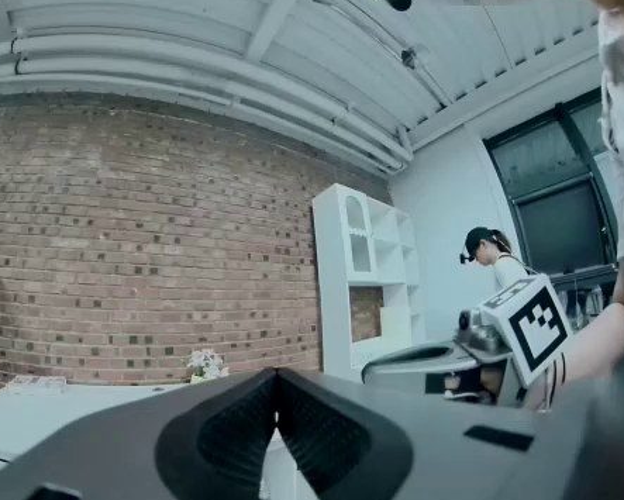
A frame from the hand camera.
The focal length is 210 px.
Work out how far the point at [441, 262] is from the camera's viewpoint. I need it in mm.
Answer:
around 1882 millimeters
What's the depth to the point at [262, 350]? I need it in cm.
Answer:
around 115.5 centimeters
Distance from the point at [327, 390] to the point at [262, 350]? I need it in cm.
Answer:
around 123.5 centimeters
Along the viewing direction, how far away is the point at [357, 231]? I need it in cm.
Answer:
around 141.3 centimeters
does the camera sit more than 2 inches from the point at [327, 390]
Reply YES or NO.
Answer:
YES
